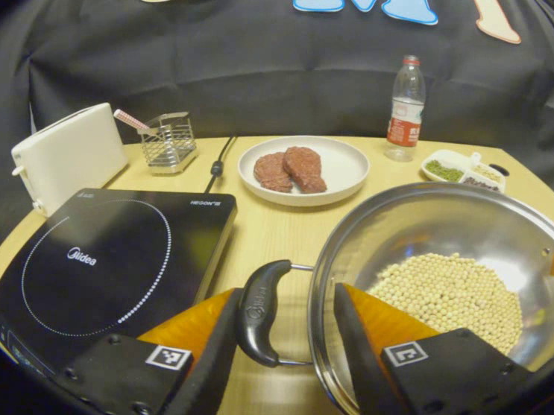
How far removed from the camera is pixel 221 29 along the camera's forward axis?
384mm

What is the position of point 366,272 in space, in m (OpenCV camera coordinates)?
(0.084, 0.071, 0.207)

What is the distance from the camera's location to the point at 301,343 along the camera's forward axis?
0.574 feet

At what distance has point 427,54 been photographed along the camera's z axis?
14.16 inches

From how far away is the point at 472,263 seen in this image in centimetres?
19.8

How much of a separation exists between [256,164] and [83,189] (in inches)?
11.87

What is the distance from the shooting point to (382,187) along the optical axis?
0.35 metres

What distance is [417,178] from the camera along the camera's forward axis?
0.36 meters

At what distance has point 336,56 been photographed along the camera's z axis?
1.336 ft

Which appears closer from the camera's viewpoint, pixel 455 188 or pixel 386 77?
pixel 455 188

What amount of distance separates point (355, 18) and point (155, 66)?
49.6cm

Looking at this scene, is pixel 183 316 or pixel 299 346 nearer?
pixel 183 316

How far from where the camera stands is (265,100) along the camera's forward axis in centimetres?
49.5

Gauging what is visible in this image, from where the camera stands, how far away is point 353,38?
373mm

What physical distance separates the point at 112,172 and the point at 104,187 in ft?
0.14

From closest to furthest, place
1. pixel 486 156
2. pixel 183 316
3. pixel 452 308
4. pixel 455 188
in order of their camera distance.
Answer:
pixel 183 316
pixel 452 308
pixel 455 188
pixel 486 156

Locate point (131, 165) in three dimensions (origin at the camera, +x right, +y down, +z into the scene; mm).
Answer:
(-342, -104, 477)

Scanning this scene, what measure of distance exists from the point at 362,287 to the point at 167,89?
0.61 meters

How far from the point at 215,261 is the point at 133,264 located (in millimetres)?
75

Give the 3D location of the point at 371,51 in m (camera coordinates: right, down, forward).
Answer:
(0.208, -0.385, 0.384)

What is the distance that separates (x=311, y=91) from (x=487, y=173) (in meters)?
0.44

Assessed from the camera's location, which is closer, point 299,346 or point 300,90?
point 299,346

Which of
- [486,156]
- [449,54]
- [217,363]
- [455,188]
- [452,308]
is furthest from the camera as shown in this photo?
[486,156]
